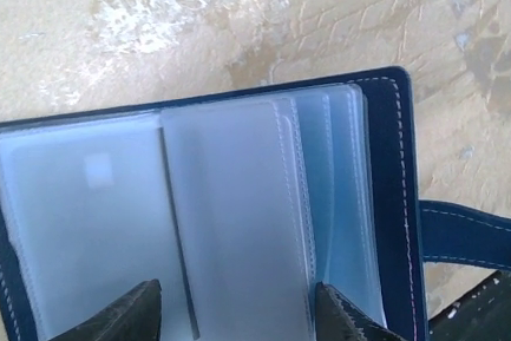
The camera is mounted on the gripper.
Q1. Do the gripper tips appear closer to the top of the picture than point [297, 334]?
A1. Yes

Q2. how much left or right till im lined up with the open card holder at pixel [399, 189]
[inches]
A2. Right: 1.9 inches

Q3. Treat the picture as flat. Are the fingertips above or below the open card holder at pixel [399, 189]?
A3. Below

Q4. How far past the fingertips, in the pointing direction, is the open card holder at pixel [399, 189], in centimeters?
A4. 1.5 centimeters

